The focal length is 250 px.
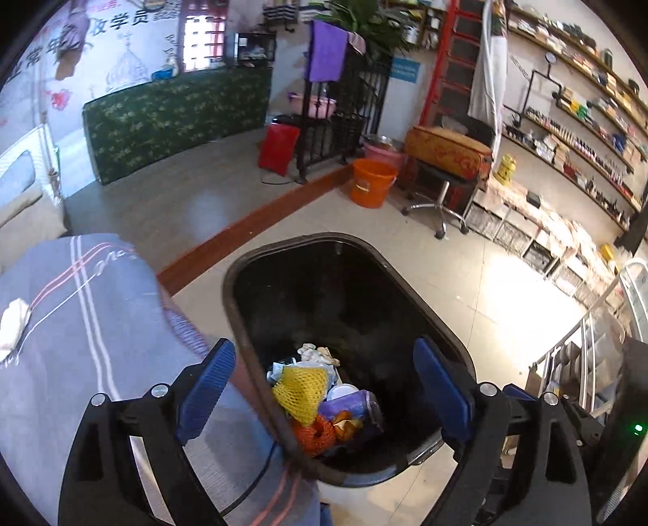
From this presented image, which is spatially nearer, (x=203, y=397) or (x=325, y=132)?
(x=203, y=397)

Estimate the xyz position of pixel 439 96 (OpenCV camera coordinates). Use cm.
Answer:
(79.5, -123.2, 128.3)

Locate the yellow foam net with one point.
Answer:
(302,390)

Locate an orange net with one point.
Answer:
(314, 433)

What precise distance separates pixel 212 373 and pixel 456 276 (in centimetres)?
135.5

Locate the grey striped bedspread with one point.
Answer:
[81, 323]

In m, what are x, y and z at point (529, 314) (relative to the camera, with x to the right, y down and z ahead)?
(1.189, 0.248, 1.073)

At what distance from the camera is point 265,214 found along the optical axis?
123.5cm

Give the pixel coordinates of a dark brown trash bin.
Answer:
(243, 315)

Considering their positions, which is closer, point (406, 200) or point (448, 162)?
point (448, 162)

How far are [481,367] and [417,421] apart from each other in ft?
2.642

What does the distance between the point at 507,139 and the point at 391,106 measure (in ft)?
3.212

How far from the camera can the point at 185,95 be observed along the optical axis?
1.429 meters

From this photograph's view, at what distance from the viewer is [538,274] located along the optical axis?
1.356m

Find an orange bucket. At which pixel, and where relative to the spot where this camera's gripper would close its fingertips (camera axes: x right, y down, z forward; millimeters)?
(372,181), offset (281, -579, 1286)

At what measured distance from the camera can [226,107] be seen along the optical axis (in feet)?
5.985

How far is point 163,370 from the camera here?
0.139m

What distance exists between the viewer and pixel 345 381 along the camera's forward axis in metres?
0.480

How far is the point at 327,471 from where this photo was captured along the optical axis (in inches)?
5.53

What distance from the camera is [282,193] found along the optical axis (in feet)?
4.318

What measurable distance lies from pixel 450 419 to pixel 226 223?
3.848 ft

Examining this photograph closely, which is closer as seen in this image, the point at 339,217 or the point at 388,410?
the point at 388,410

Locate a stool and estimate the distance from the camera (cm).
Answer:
(442, 191), 144.0 cm
